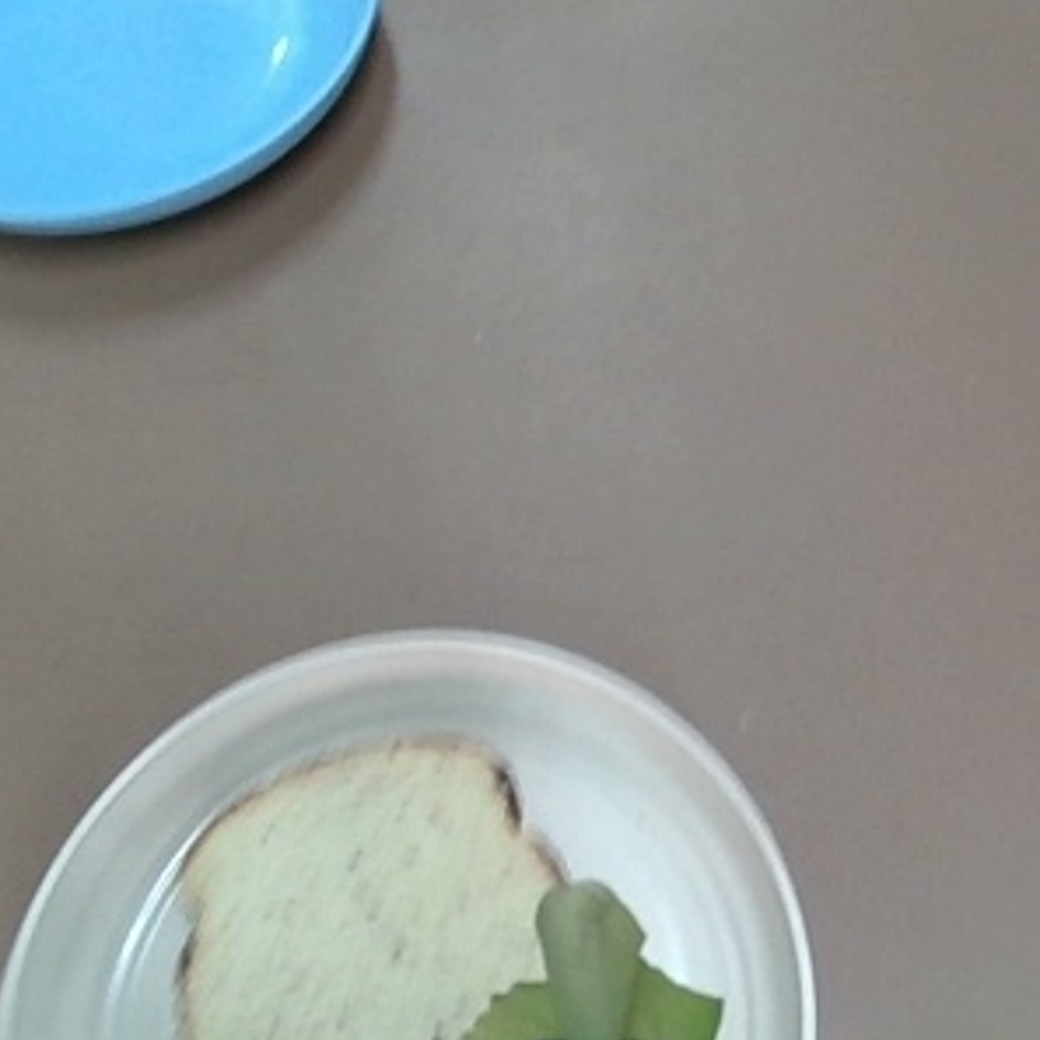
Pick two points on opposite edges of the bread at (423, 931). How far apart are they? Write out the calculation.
Physical span: about 9.8 cm
Endpoints: (183, 1033), (557, 875)
Span in pixels = sqrt((557 - 183)^2 + (1033 - 875)^2) = 406 px
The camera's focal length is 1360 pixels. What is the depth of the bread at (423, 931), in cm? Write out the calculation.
Depth = focal length * physical span / span in pixels = 1360 * 9.8 / 406 = 32.8 cm
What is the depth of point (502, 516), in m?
0.41
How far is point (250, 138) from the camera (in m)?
0.46
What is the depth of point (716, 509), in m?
0.41
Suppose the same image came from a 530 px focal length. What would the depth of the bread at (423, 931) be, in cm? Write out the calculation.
Depth = focal length * physical span / span in pixels = 530 * 9.8 / 406 = 12.8 cm
